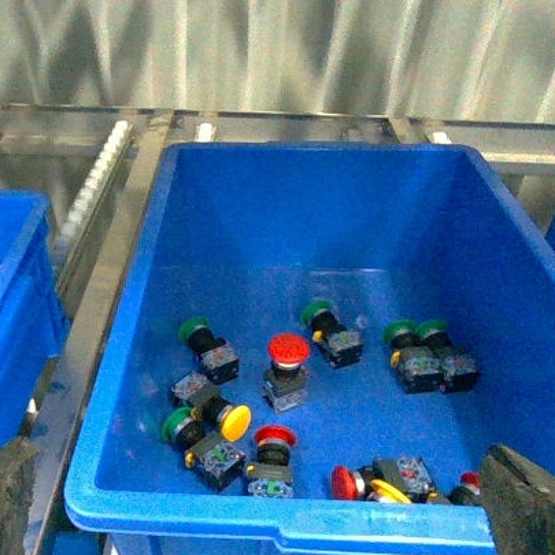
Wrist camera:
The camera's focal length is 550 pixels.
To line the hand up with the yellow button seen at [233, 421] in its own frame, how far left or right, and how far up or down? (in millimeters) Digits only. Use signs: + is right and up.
21, -250

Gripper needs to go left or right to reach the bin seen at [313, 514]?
right

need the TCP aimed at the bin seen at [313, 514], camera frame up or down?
down

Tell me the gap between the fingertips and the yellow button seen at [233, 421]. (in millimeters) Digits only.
407

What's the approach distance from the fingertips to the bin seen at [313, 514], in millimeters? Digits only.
120

